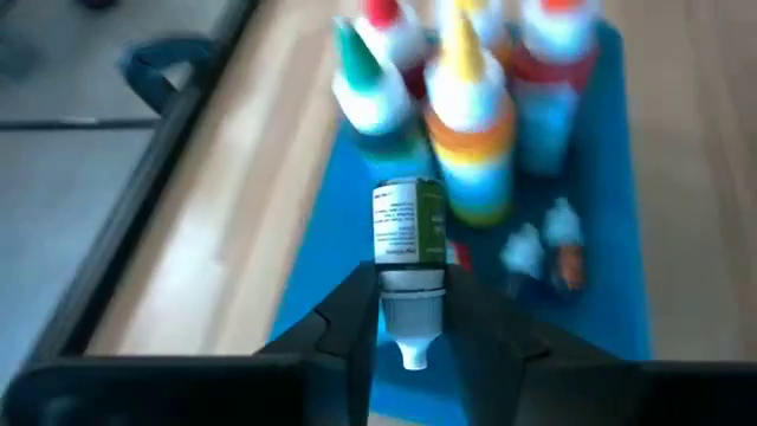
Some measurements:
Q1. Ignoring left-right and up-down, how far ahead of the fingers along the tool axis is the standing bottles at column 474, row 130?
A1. About 55 millimetres.

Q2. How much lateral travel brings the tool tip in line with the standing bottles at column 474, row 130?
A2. 26 millimetres right.

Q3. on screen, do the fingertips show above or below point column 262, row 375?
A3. Above.

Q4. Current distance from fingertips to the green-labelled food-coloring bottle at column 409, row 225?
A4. About 21 millimetres.

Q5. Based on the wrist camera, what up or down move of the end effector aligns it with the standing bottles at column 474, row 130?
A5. 36 millimetres up.

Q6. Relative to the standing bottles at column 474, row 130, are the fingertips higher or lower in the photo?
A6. Lower.

